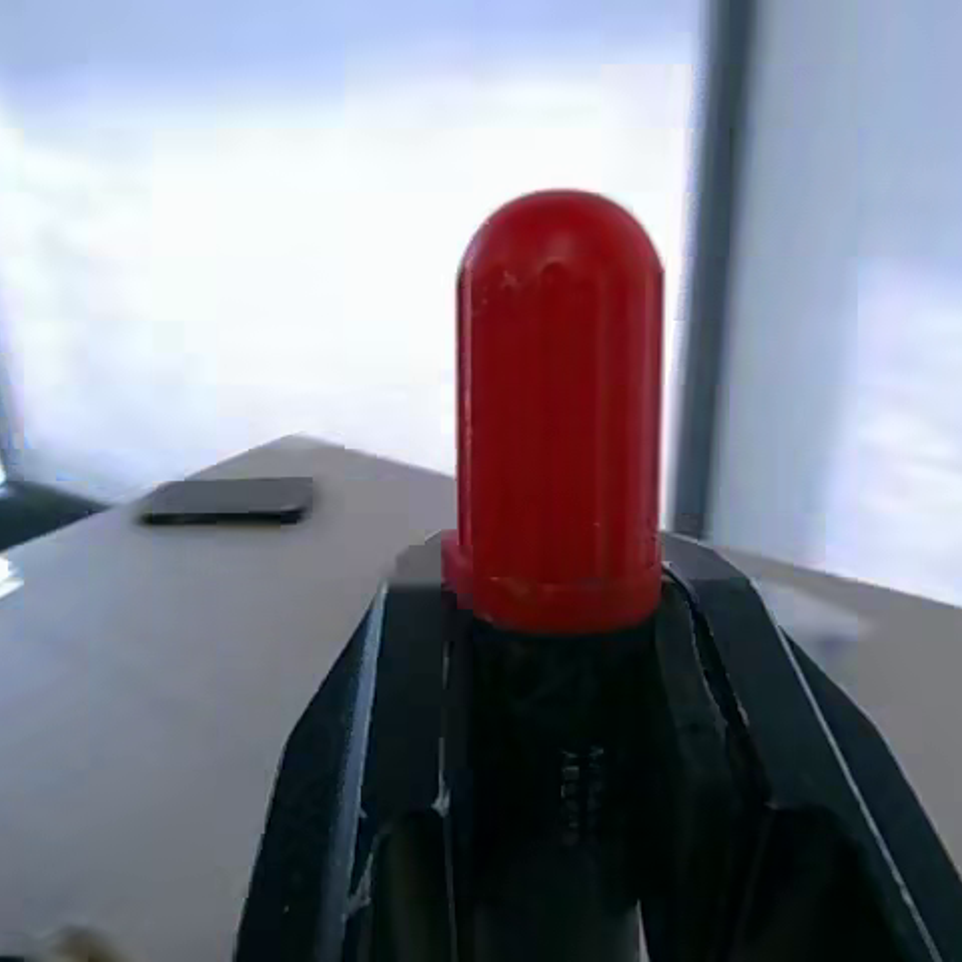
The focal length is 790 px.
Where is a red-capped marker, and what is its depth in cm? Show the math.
Pixel: (558, 431)
Endpoints: (558, 630), (562, 189)
Apparent span = sqrt((562 - 558)**2 + (630 - 189)**2) = 441 px
True span ~ 3.7 cm
Distance from the camera = focal length * true span / apparent span = 790 * 3.7 / 441 = 6.6 cm
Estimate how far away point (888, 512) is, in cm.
75.2
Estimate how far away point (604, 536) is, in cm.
6.7
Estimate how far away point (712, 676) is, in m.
0.07
